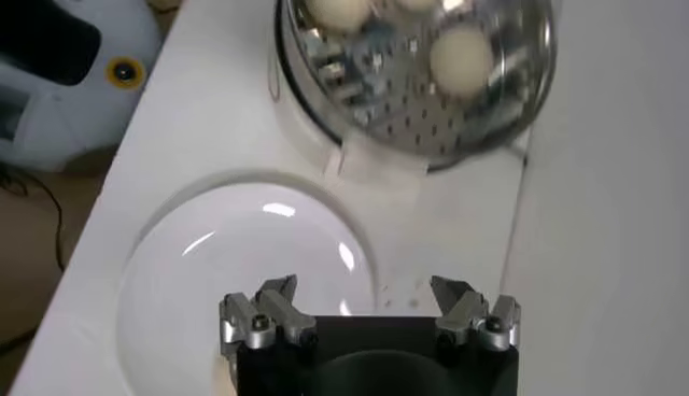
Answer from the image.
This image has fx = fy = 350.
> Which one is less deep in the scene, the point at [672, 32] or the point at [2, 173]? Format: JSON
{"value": "point at [672, 32]"}
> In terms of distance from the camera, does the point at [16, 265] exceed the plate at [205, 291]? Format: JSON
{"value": true}
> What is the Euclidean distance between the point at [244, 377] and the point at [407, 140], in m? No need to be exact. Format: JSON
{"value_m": 0.31}
